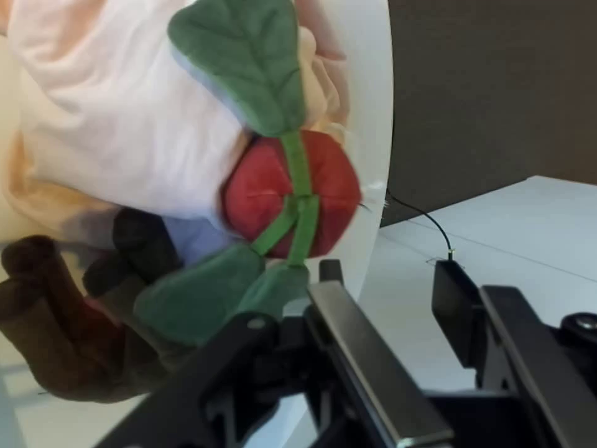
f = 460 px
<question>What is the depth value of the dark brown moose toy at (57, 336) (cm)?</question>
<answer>28.5 centimetres from the camera.</answer>
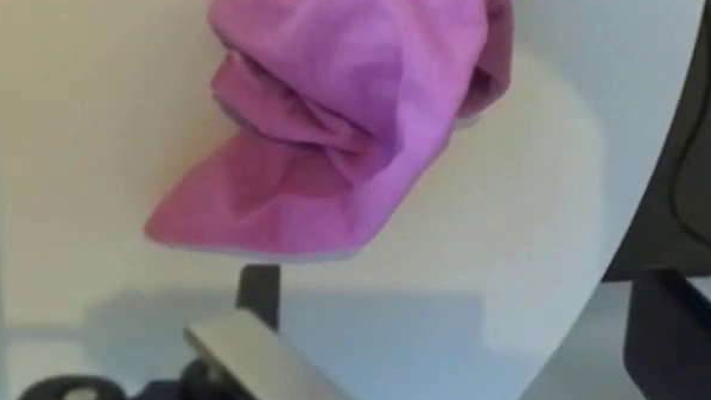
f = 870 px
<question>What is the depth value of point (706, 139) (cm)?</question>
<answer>211.4 centimetres from the camera.</answer>
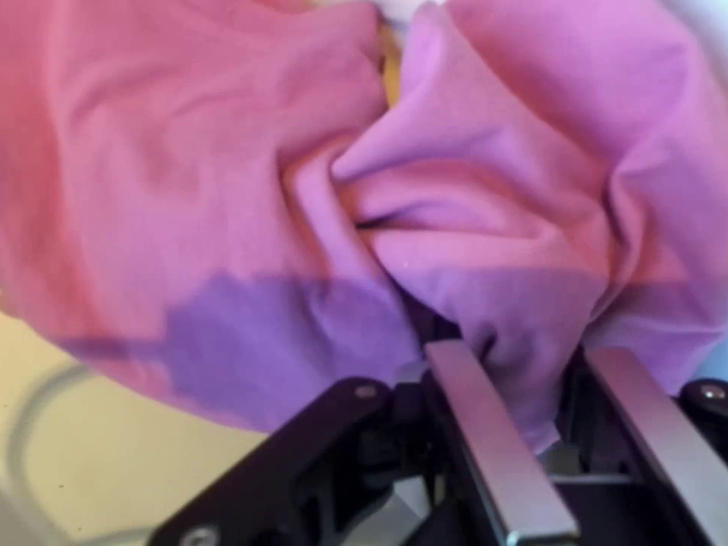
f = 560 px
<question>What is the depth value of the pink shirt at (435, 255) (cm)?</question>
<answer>13.5 centimetres from the camera.</answer>
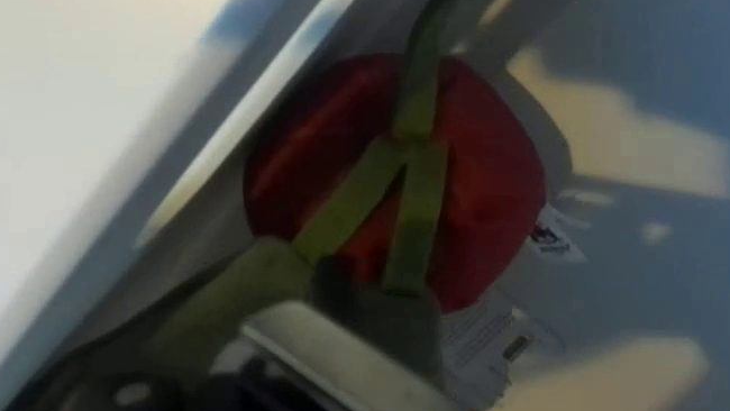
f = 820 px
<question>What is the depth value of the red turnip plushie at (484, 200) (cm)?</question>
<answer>22.3 centimetres from the camera.</answer>
